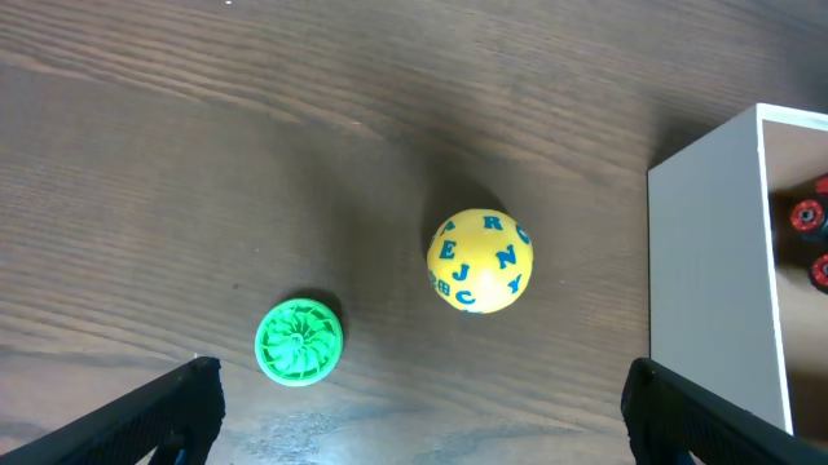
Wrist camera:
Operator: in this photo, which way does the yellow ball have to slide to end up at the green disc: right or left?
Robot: left
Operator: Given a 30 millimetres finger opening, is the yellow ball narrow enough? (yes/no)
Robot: no
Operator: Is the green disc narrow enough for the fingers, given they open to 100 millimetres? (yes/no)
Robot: yes
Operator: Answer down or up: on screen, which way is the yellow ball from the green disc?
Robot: up
